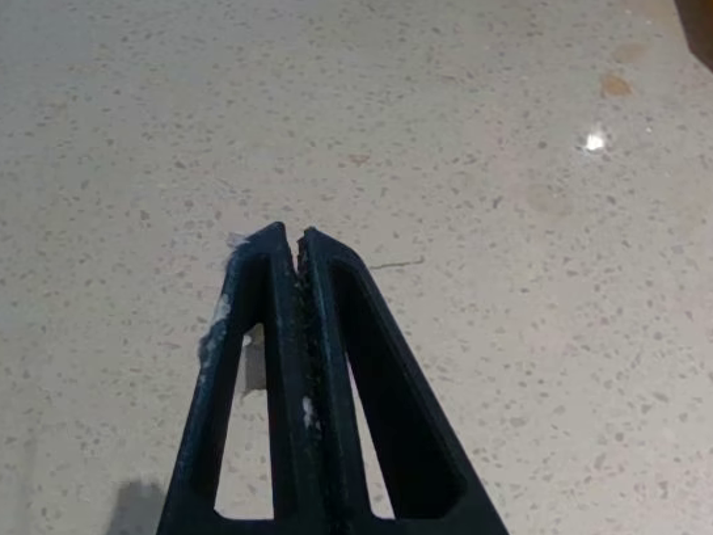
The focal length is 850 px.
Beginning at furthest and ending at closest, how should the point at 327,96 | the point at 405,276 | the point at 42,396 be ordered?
the point at 327,96
the point at 405,276
the point at 42,396

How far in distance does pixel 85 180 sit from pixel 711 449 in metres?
0.299

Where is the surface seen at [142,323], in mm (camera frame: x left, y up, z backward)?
(96, -25, -367)

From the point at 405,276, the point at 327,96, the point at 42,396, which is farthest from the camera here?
the point at 327,96

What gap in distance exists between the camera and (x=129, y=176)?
406 mm

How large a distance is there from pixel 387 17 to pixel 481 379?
21.3cm

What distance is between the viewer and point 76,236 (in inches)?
15.20

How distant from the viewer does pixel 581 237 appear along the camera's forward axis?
410 mm

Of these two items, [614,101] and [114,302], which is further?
[614,101]

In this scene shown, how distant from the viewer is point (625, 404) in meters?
0.370

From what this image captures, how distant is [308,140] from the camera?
1.396 feet

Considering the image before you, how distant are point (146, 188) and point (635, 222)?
9.02 inches

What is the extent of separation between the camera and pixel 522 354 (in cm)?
37.7

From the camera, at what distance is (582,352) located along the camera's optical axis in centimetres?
38.0

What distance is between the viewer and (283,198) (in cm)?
40.7

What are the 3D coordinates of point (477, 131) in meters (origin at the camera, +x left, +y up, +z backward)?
(-0.057, 0.067, -0.436)

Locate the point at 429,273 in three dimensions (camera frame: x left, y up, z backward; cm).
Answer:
(-3.1, -0.3, -39.3)

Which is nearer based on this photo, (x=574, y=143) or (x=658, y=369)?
(x=658, y=369)

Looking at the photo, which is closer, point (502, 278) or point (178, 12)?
point (502, 278)

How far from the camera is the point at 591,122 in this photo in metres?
0.445

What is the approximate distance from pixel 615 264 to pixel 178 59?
0.240 metres

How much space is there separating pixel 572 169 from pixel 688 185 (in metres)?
0.053

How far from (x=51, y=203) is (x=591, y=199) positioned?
0.841 feet
